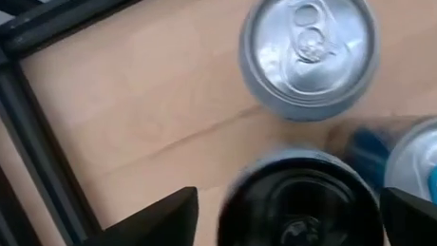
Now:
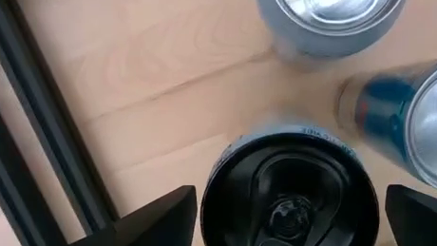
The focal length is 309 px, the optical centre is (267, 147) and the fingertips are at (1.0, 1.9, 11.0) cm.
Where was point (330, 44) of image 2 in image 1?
[311, 112]
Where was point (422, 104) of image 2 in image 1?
[398, 164]
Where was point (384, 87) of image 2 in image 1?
[366, 141]
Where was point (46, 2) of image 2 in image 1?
[52, 74]
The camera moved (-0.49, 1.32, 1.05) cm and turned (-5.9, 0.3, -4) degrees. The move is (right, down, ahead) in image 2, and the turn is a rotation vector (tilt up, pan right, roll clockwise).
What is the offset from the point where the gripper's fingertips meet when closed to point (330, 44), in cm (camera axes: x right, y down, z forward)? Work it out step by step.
In image 1: (311, 112)
Lens distortion: small
With the camera's turn undone = (311, 112) rotated by (5.9, -0.3, 4) degrees = (314, 83)
Disparity in y = 83 - 44 = 39 px
Pixels from centre = 83 - 147 = -64 px
Depth = (focal length * move down - pixels from centre * move ahead) / disparity = (309 * 1.32 - (-64) * 1.05) / 39 = (407.88 - (-67.2)) / 39 = 475.08 / 39 = 12.2 cm
Right of the camera = (x - centre x) * depth / focal length = (330 - 267) * 12.2 / 309 = 2.5 cm
Down from the camera = (y - centre y) * depth / focal length = (44 - 147) * 12.2 / 309 = -4.1 cm
Offset = (right, down, depth) - fingertips = (2.5, -4.1, 12.2) - (1.0, 1.9, 11.0) = (1.5, -6.0, 1.2) cm
Between the fingers? no
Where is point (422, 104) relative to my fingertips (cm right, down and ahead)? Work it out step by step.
In image 1: (398, 164)
Lens distortion: small
With the camera's turn undone = (398, 164) rotated by (5.9, -0.3, 4) degrees = (395, 141)
Disparity in y = 141 - 104 = 37 px
Pixels from centre = 141 - 147 = -6 px
Depth = (focal length * move down - pixels from centre * move ahead) / disparity = (309 * 1.32 - (-6) * 1.05) / 37 = (407.88 - (-6.3)) / 37 = 414.18 / 37 = 11.2 cm
Right of the camera = (x - centre x) * depth / focal length = (422 - 267) * 11.2 / 309 = 5.6 cm
Down from the camera = (y - centre y) * depth / focal length = (104 - 147) * 11.2 / 309 = -1.6 cm
Offset = (right, down, depth) - fingertips = (5.6, -1.6, 11.2) - (1.0, 1.9, 11.0) = (4.6, -3.5, 0.2) cm
Between the fingers? no
